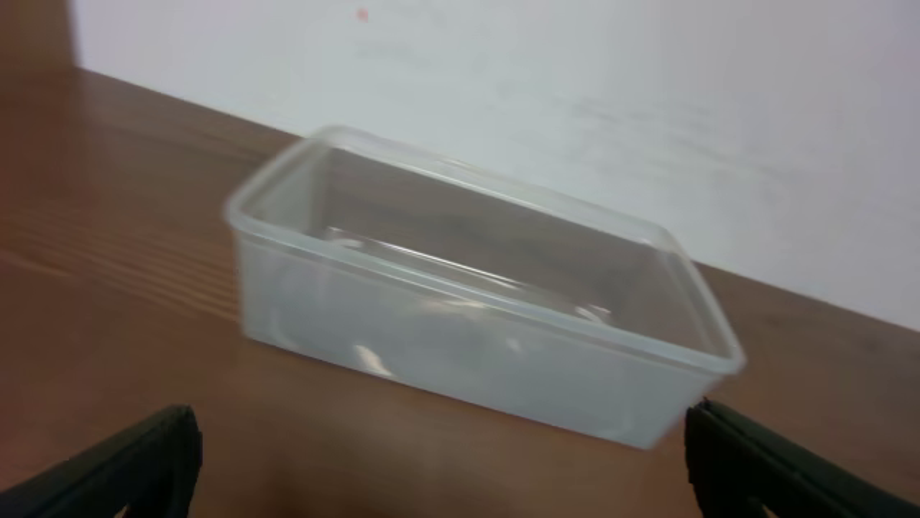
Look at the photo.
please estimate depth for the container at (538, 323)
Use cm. Somewhere near 26.4 centimeters.
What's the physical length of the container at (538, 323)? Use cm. 30.3 centimeters.
